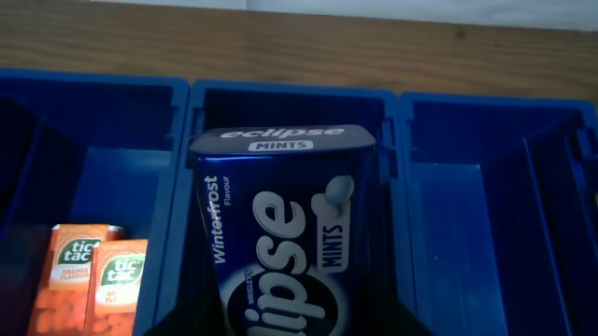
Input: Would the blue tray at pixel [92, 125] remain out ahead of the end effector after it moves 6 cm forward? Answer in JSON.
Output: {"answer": true}
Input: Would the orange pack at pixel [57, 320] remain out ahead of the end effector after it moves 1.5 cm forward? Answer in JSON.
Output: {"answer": true}
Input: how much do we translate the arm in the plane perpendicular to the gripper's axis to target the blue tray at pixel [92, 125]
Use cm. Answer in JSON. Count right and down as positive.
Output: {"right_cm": -12.7, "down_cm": -1.1}
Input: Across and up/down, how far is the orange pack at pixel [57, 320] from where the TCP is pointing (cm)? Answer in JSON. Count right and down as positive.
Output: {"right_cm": -12.9, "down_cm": 7.3}
